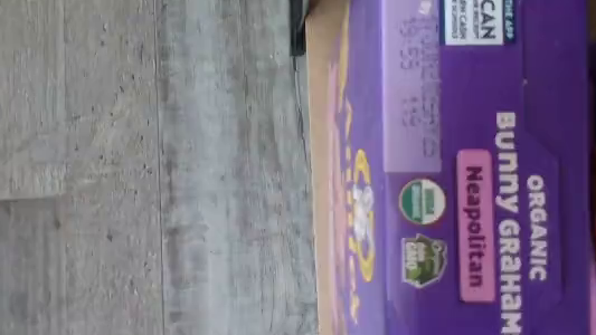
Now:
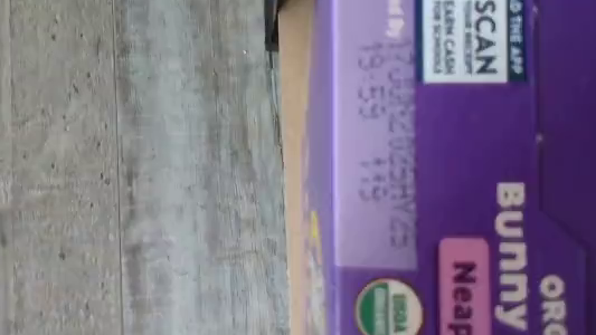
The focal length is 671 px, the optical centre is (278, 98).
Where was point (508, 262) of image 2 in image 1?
[504, 166]
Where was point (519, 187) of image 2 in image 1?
[511, 114]
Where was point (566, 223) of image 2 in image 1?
[544, 140]
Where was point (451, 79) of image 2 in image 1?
[464, 42]
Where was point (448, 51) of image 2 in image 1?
[462, 23]
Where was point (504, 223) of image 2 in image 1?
[502, 140]
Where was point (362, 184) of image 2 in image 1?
[403, 115]
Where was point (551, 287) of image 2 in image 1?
[535, 183]
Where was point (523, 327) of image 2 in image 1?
[516, 210]
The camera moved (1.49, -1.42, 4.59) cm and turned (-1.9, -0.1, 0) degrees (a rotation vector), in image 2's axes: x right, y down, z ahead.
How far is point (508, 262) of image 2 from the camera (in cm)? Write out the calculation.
In image 1: (504, 166)
Lens distortion: small
With the camera's turn undone = (504, 166) rotated by (1.9, 0.1, 0) degrees = (505, 144)
Disparity in y = 144 - 262 = -118 px
Pixels from centre = 144 - 98 = 46 px
Depth = (focal length * move down - pixels from centre * move ahead) / disparity = (671 * (-1.42) - 46 * 4.59) / (-118) = (-952.82 - 211.14) / (-118) = -1163.96 / (-118) = 9.9 cm
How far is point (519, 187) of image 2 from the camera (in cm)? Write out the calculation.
In image 1: (511, 114)
Lens distortion: small
With the camera's turn undone = (511, 114) rotated by (1.9, 0.1, 0) degrees = (512, 92)
Disparity in y = 92 - 187 = -95 px
Pixels from centre = 92 - 98 = -6 px
Depth = (focal length * move down - pixels from centre * move ahead) / disparity = (671 * (-1.42) - (-6) * 4.59) / (-95) = (-952.82 - (-27.54)) / (-95) = -925.28 / (-95) = 9.7 cm
